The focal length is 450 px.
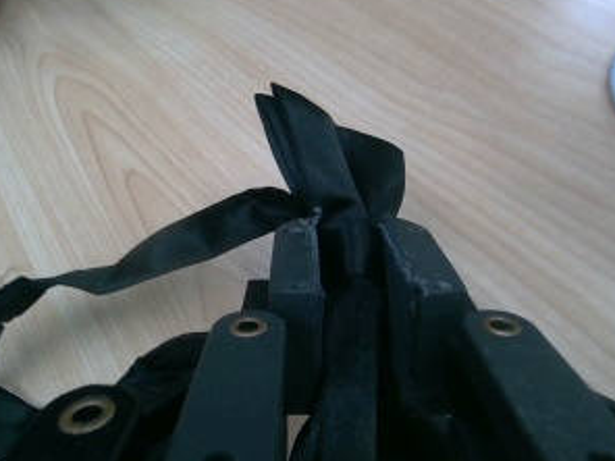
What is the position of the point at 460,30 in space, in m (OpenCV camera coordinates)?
(0.076, -0.100, 0.225)

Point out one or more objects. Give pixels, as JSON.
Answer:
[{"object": "black bow tie", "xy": [321, 154]}]

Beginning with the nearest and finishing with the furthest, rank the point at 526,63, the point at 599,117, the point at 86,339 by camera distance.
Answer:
1. the point at 86,339
2. the point at 599,117
3. the point at 526,63

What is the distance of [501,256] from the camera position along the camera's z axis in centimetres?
14.5

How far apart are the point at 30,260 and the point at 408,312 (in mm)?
144

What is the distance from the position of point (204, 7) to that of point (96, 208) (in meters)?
0.151

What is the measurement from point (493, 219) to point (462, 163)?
0.028 m

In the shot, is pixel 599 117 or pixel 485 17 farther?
pixel 485 17

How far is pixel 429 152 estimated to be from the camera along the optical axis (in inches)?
6.92

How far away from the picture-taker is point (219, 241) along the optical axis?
124 millimetres

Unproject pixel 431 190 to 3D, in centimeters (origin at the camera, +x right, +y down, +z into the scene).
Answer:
(4.5, -1.5, 16.4)

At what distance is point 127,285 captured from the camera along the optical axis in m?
0.145

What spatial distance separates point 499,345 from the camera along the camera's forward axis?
0.065m

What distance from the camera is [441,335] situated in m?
0.075

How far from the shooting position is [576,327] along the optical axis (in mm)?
129

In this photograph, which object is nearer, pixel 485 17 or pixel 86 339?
pixel 86 339

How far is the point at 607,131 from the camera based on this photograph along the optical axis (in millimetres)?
174

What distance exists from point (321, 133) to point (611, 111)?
0.135 meters
